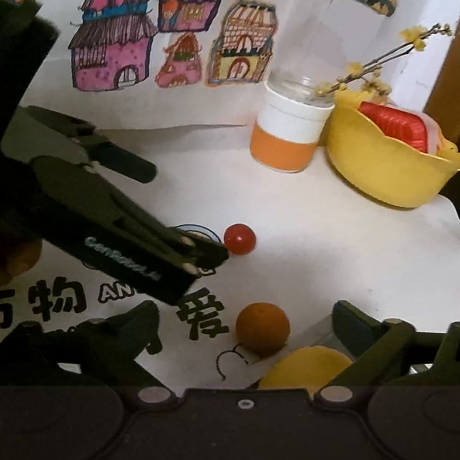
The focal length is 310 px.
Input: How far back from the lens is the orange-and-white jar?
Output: 31.0 centimetres.
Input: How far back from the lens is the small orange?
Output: 17.4 centimetres.
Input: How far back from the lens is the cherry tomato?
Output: 23.5 centimetres.
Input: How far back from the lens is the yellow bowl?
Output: 31.4 centimetres.
